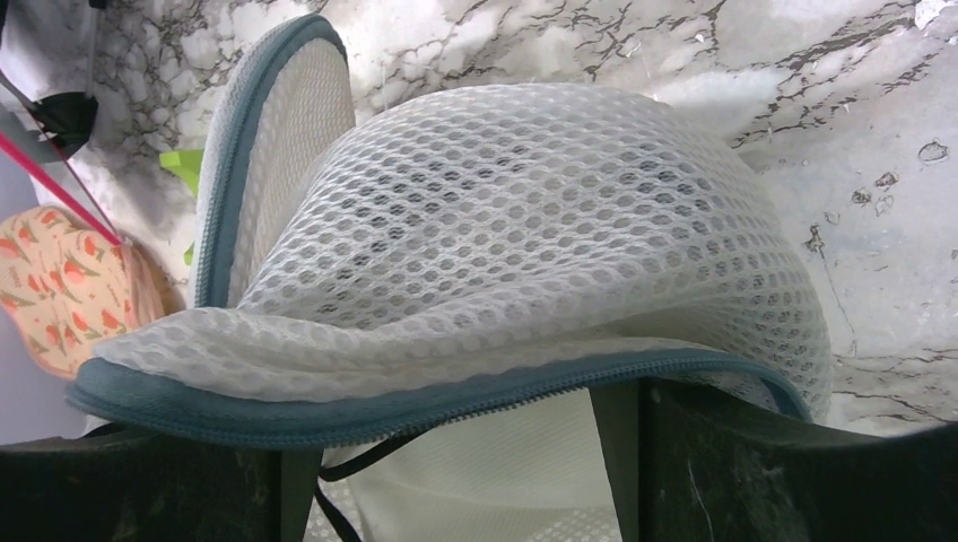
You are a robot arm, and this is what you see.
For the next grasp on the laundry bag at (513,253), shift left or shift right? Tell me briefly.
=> My answer: right.
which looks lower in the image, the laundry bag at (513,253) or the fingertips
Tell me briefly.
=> In the image, the fingertips appear lower than the laundry bag at (513,253).
